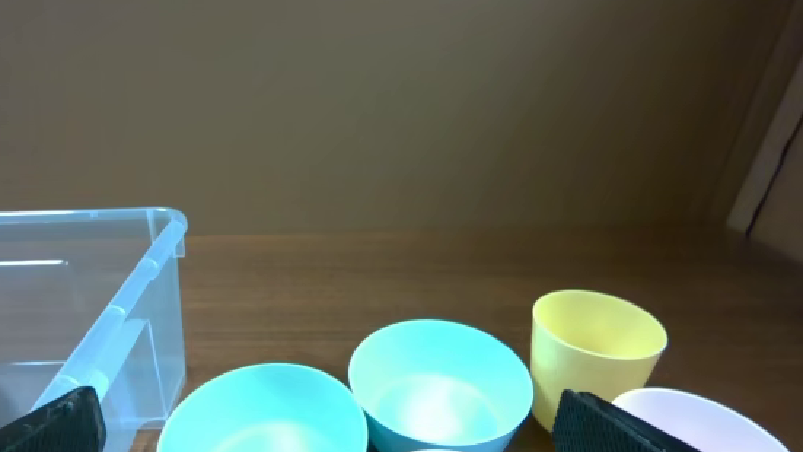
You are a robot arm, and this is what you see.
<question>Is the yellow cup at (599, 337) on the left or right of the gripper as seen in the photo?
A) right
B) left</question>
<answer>A)</answer>
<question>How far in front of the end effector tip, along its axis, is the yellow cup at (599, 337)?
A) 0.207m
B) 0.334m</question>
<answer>A)</answer>
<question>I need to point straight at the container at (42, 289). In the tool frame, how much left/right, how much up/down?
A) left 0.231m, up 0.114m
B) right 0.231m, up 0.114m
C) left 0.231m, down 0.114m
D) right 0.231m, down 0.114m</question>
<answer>C)</answer>
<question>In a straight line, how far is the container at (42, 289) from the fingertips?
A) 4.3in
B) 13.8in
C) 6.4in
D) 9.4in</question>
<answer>B)</answer>
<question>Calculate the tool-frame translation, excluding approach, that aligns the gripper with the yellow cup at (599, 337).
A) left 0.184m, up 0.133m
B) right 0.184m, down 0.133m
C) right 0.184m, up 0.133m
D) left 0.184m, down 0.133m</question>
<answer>B)</answer>
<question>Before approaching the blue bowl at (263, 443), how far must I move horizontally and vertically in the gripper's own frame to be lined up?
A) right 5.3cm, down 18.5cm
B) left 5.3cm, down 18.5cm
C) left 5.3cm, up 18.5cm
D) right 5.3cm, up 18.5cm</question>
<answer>B)</answer>
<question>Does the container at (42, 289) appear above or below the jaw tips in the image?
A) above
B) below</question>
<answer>A)</answer>
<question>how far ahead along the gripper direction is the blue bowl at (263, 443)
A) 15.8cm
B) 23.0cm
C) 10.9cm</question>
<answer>A)</answer>
